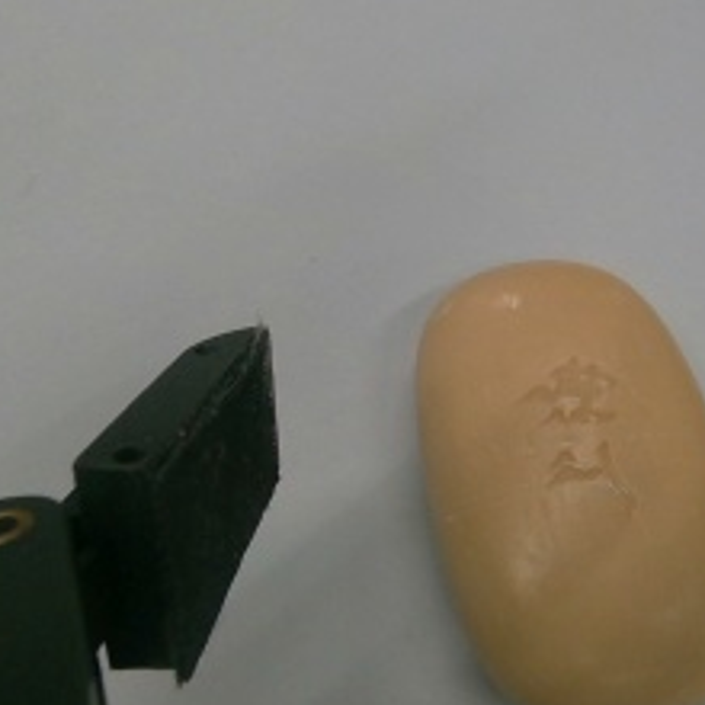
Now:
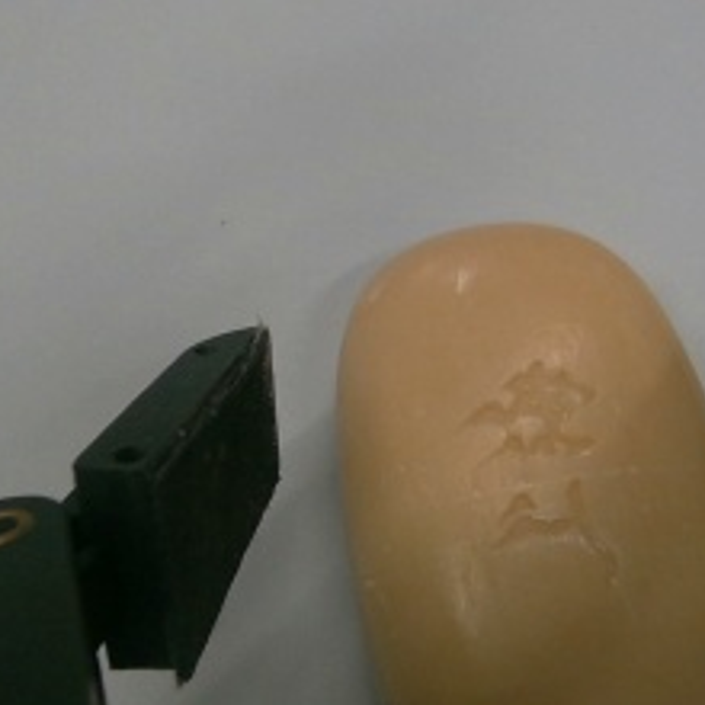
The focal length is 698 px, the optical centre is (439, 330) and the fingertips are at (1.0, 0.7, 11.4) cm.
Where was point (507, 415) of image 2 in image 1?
[552, 395]
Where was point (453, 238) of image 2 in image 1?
[502, 271]
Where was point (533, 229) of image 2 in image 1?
[566, 263]
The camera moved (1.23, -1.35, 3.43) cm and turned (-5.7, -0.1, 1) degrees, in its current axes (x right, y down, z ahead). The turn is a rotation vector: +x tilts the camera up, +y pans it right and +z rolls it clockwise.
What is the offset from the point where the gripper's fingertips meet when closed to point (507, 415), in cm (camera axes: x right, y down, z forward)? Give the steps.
In image 1: (552, 395)
Lens distortion: small
Corrected for the turn = (552, 395) rotated by (5.7, 0.1, -1) degrees = (553, 323)
Disparity in y = 323 − 415 = -92 px
Pixels from centre = 323 − 330 = -7 px
Depth = (focal length × move down − pixels from centre × move ahead) ÷ disparity = (698 × (-1.35) − (-7) × 3.43) ÷ (-92) = (-942.3 − (-24.01)) ÷ (-92) = -918.29 ÷ (-92) = 10.0 cm
Right of the camera = (x − centre x) × depth ÷ focal length = (507 − 439) × 10.0 ÷ 698 = 1.0 cm
Down from the camera = (y − centre y) × depth ÷ focal length = (415 − 330) × 10.0 ÷ 698 = 1.2 cm
Offset = (right, down, depth) − fingertips = (1.0, 1.2, 10.0) − (1.0, 0.7, 11.4) = (0.0, 0.5, -1.4) cm
If I closed now, would that point be between the fingertips? yes
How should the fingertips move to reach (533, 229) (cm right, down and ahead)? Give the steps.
In image 1: (566, 263)
Lens distortion: small
Corrected for the turn = (566, 263) rotated by (5.7, 0.1, -1) degrees = (567, 190)
Disparity in y = 190 − 229 = -39 px
Pixels from centre = 190 − 330 = -140 px
Depth = (focal length × move down − pixels from centre × move ahead) ÷ disparity = (698 × (-1.35) − (-140) × 3.43) ÷ (-39) = (-942.3 − (-480.2)) ÷ (-39) = -462.1 ÷ (-39) = 11.8 cm
Right of the camera = (x − centre x) × depth ÷ focal length = (533 − 439) × 11.8 ÷ 698 = 1.6 cm
Down from the camera = (y − centre y) × depth ÷ focal length = (229 − 330) × 11.8 ÷ 698 = -1.7 cm
Offset = (right, down, depth) − fingertips = (1.6, -1.7, 11.8) − (1.0, 0.7, 11.4) = (0.6, -2.4, 0.4) cm
If I closed now, would that point be between the fingertips? no
